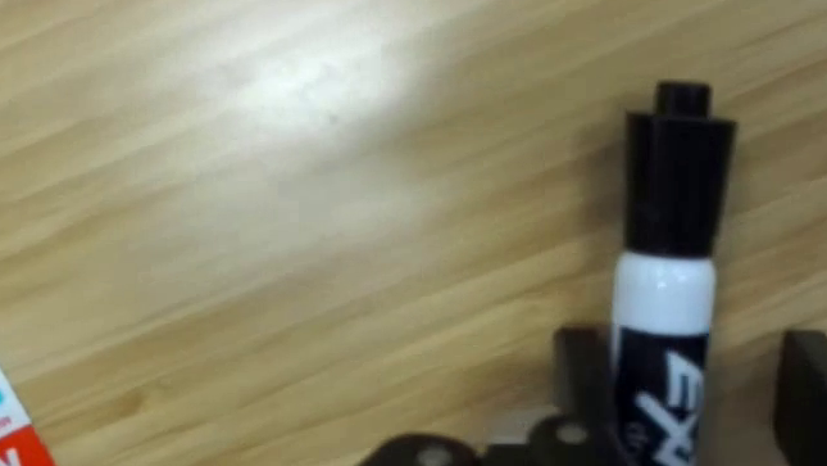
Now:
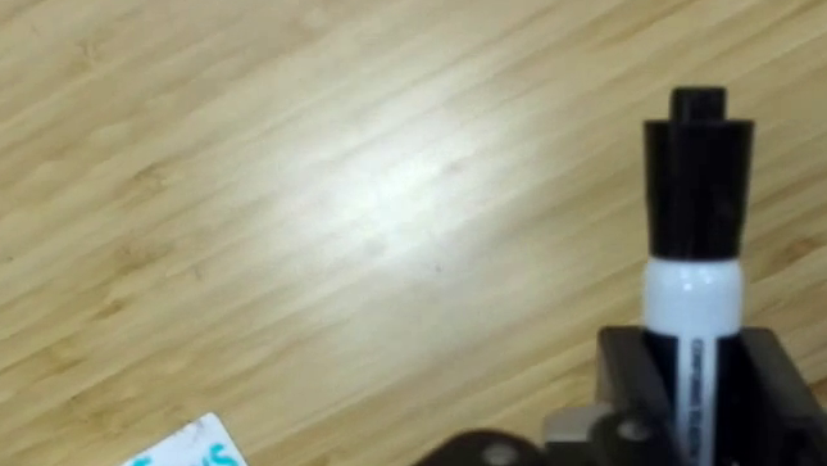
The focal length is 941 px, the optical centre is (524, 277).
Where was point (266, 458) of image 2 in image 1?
[47, 389]
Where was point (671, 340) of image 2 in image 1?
moved
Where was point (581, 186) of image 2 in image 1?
[565, 5]
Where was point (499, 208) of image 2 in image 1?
[434, 28]
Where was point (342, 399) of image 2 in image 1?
[171, 308]
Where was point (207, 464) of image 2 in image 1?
out of view
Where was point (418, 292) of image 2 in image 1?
[298, 150]
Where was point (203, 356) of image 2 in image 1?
out of view
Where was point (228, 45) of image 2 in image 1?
out of view
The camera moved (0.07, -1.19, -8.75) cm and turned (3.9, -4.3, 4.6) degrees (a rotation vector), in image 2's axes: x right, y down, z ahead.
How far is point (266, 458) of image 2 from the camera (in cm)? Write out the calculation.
Match in image 1: (47, 389)
Lens distortion: small
Without the rotation = (47, 389) rotated by (-3.9, 4.3, -4.6) degrees = (140, 484)
Parallax in x = 140 - 266 = -126 px
Pixels from centre = 140 - 524 = -384 px
Depth = (focal length * move right - pixels from centre * move ahead) / parallax = (941 * 0.07 - (-384) * (-8.75)) / (-126) = (65.87 - 3360) / (-126) = -3294.13 / (-126) = 26.1 cm
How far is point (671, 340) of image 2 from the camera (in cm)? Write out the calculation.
Match in image 1: it moved, so can't triangulate
Estimated depth ~ 15.9 cm
